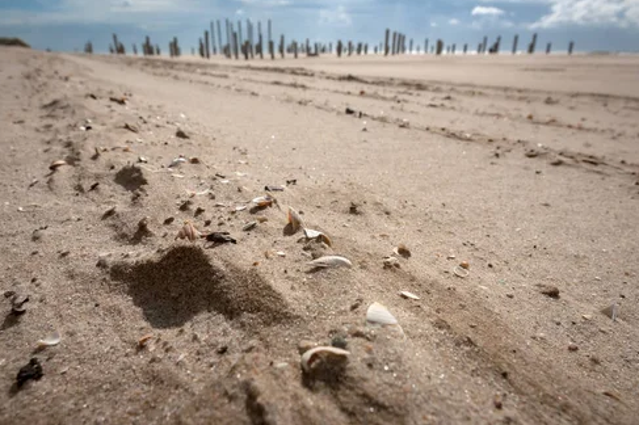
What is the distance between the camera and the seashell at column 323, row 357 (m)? roughly 0.347 metres
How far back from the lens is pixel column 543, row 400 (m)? roughly 0.345 metres
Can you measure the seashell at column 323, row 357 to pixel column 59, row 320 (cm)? roughly 24.0 centimetres
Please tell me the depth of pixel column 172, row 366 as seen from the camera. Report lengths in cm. roughly 36.4 centimetres
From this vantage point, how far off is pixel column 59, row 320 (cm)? roughly 41.5 centimetres
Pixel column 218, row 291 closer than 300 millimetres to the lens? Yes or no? no
